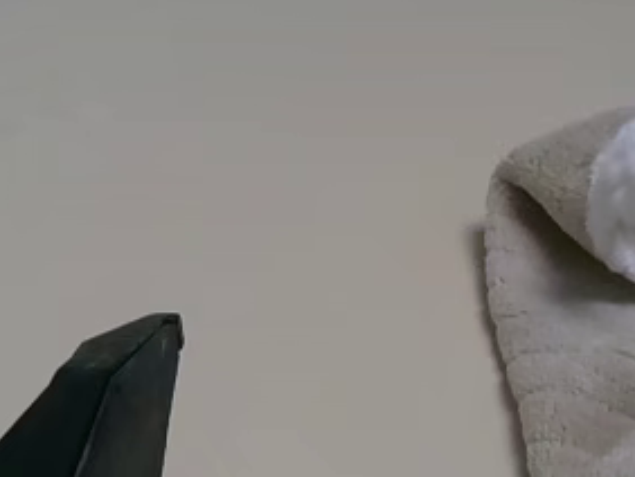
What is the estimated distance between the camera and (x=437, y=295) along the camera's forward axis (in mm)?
256

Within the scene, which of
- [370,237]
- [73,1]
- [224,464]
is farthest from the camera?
[73,1]

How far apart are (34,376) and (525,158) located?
148 mm

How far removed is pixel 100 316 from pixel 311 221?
7.8cm

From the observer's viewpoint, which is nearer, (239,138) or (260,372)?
(260,372)

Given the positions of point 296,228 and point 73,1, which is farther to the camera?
point 73,1

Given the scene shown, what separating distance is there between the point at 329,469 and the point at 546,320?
0.075m

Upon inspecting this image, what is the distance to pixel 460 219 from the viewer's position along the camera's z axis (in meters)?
0.294

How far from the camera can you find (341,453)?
0.207 metres

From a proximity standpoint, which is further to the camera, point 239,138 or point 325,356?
point 239,138

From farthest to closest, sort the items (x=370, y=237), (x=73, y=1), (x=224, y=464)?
(x=73, y=1) > (x=370, y=237) > (x=224, y=464)

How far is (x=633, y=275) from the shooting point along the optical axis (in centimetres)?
23.1

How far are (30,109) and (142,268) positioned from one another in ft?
0.401

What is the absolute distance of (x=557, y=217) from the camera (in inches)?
9.71

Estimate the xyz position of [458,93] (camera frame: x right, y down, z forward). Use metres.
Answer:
(0.060, -0.061, 0.379)

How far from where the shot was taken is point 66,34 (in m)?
0.420

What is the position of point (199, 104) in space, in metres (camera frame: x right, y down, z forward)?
(-0.048, -0.053, 0.361)

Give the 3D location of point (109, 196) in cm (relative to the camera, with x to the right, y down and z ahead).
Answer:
(-7.0, -1.3, 30.1)

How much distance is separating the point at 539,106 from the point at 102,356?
0.299 metres

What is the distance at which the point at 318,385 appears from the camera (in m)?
0.225

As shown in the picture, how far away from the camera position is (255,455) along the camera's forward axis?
0.206 meters

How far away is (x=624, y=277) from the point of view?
243mm

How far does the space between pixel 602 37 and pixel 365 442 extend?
30.3 centimetres
